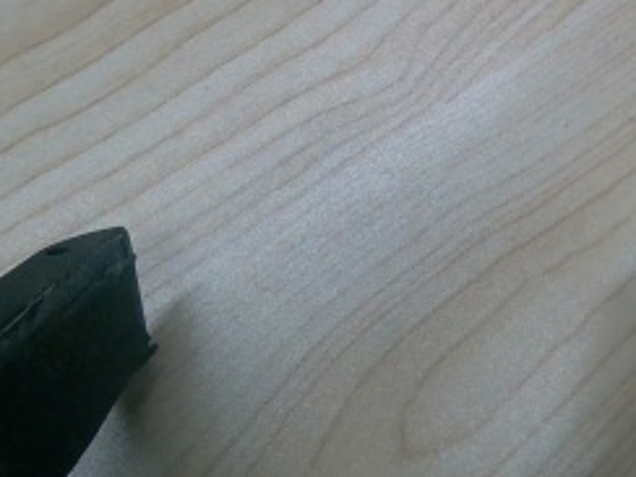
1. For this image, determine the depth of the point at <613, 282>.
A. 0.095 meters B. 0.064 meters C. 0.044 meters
A
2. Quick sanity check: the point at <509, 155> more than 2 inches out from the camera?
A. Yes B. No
A
